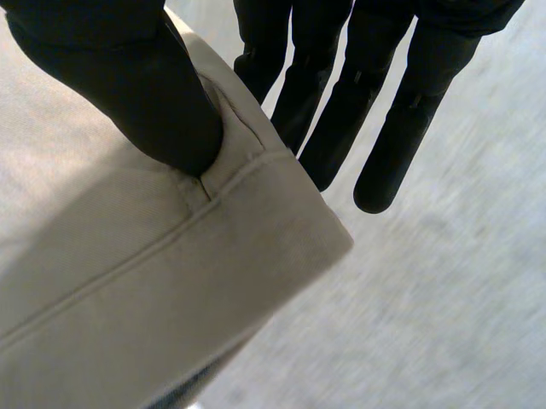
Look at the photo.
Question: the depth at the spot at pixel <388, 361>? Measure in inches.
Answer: 23.4 inches

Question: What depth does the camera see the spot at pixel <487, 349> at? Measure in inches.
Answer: 22.2 inches

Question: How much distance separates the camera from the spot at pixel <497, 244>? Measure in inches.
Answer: 23.1 inches

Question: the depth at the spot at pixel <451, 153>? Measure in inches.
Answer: 24.9 inches

